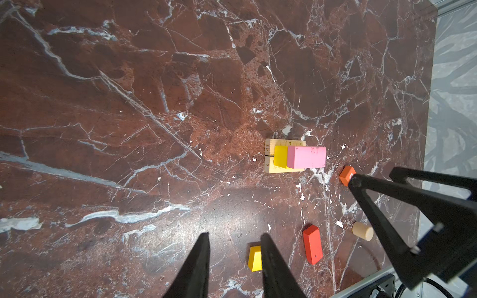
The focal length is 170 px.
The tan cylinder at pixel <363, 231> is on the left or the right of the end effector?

Right

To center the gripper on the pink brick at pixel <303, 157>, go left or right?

Right

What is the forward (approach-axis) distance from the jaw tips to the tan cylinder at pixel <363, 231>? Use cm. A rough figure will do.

About 19 cm

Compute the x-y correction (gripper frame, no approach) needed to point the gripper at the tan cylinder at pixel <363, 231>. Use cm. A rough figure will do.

28 cm to the right, 23 cm down

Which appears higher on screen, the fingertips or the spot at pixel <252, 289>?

The fingertips

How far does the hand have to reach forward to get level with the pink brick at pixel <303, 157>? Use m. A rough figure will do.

About 0.14 m

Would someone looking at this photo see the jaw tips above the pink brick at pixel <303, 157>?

No

